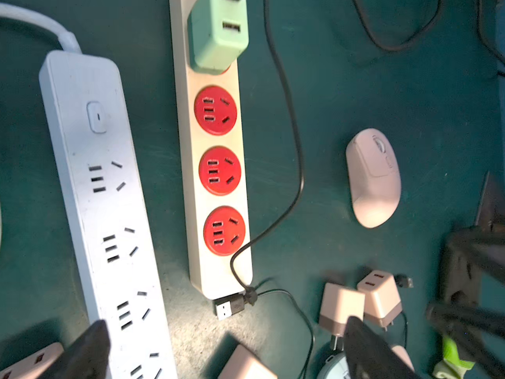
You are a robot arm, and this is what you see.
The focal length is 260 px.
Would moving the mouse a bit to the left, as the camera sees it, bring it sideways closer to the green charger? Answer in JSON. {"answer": "yes"}
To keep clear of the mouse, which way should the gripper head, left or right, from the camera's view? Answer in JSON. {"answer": "left"}
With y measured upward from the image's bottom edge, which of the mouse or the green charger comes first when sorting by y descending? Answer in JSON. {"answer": "the green charger"}
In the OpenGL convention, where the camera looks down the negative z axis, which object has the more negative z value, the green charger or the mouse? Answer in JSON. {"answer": "the mouse"}
